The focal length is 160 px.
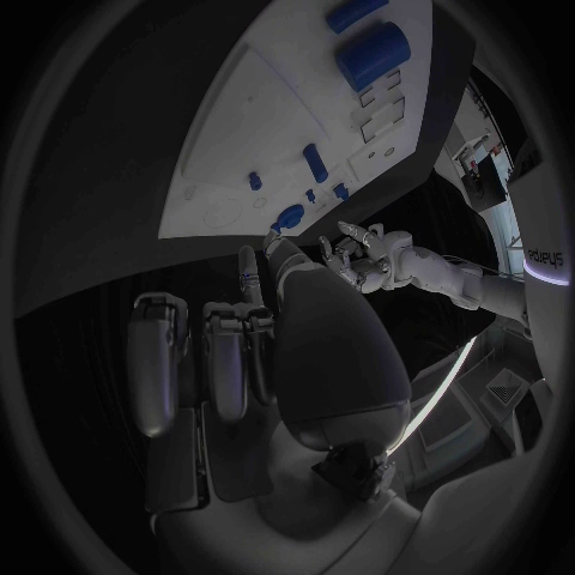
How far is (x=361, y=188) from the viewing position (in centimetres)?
36.5

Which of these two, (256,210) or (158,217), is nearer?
(158,217)

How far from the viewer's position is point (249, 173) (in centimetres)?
16.0

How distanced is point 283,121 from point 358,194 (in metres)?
0.361

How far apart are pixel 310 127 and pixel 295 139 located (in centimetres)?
2.0

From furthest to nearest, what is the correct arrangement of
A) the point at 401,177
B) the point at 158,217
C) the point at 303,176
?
the point at 401,177
the point at 303,176
the point at 158,217

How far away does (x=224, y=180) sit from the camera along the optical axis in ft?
0.492

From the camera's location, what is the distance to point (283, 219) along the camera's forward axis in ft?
1.024

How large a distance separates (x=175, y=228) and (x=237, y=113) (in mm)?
154

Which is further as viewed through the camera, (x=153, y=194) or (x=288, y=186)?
(x=288, y=186)

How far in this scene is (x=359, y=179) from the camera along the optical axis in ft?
0.993

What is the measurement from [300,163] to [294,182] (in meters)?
0.041

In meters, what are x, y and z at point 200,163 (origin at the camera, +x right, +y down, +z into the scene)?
(-0.074, -0.088, 0.116)

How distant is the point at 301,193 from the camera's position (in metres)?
0.272

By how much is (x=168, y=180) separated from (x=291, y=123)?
13.3 centimetres

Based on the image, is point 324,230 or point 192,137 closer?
point 192,137

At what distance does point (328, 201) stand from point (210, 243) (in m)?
0.273

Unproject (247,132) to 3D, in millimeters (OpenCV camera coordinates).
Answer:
(-31, -108, 114)

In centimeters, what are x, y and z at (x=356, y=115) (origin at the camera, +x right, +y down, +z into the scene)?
(8.7, -16.4, 13.9)

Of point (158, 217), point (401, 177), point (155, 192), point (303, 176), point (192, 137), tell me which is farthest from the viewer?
point (401, 177)

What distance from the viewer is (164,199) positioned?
14.6 cm

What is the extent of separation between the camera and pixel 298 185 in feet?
0.787

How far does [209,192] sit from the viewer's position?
6.68 inches
